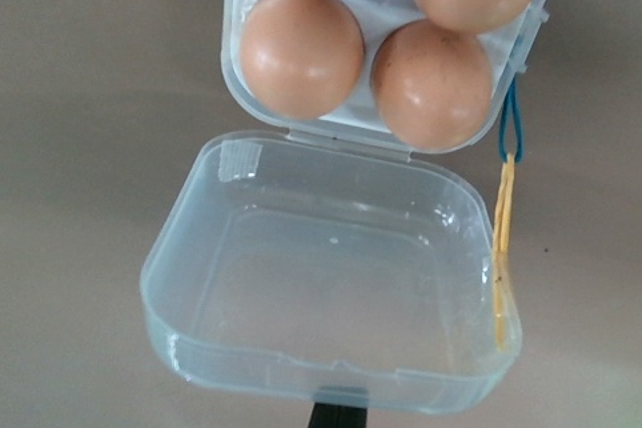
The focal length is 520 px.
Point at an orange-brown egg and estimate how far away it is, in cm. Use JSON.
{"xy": [300, 52], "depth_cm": 16.4}
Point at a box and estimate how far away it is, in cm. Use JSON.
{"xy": [537, 23], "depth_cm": 17.6}
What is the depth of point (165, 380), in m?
0.356
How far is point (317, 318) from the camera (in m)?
0.204
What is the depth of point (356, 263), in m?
0.208
